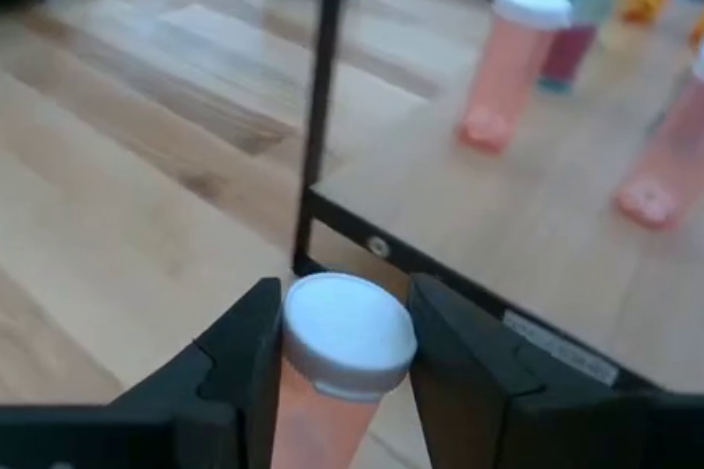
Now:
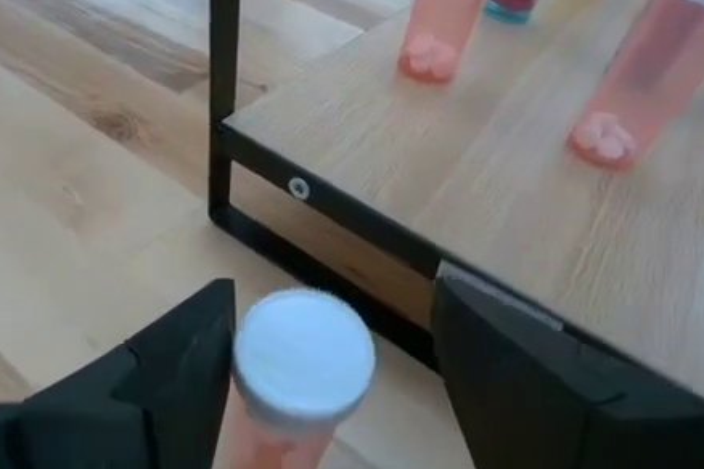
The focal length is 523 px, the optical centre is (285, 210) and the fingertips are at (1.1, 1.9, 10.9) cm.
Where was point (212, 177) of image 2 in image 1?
[298, 236]
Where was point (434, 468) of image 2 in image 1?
out of view
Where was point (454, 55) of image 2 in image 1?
[507, 126]
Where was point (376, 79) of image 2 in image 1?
[440, 147]
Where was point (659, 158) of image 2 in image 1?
[700, 218]
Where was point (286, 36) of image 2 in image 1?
[345, 103]
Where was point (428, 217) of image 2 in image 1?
[492, 272]
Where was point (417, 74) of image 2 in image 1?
[476, 144]
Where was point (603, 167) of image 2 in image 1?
[648, 227]
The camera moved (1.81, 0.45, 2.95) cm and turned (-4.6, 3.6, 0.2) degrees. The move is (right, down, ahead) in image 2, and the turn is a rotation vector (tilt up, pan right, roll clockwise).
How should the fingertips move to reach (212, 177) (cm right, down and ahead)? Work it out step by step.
Match in image 1: (298, 236)
Lens distortion: small
With the camera's turn undone = (298, 236) rotated by (4.6, -3.6, -0.2) degrees = (265, 194)
Disparity in x = 265 − 212 = 53 px
Pixels from centre = 265 − 285 = -20 px
Depth = (focal length × move right − pixels from centre × move ahead) ÷ disparity = (523 × 1.81 − (-20) × 2.95) ÷ 53 = (946.63 − (-59)) ÷ 53 = 1005.63 ÷ 53 = 19.0 cm
Right of the camera = (x − centre x) × depth ÷ focal length = (212 − 285) × 19.0 ÷ 523 = -2.7 cm
Down from the camera = (y − centre y) × depth ÷ focal length = (177 − 210) × 19.0 ÷ 523 = -1.2 cm
From the fingertips = (right, down, depth) − fingertips = (-2.7, -1.2, 19.0) − (1.1, 1.9, 10.9) = (-3.8, -3.1, 8.1) cm
Between the fingers? no
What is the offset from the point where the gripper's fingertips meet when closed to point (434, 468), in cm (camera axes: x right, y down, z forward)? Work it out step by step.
Match in image 1: out of view, so can't triangulate
Depth by eye ≈ 15.0 cm
Right of the camera = (x − centre x) × depth ÷ focal length = (434 − 285) × 15.0 ÷ 523 = 4.3 cm
Down from the camera = (y − centre y) × depth ÷ focal length = (468 − 210) × 15.0 ÷ 523 = 7.4 cm
From the fingertips = (right, down, depth) − fingertips = (4.3, 7.4, 15.0) − (1.1, 1.9, 10.9) = (3.2, 5.5, 4.1) cm
Between the fingers? no
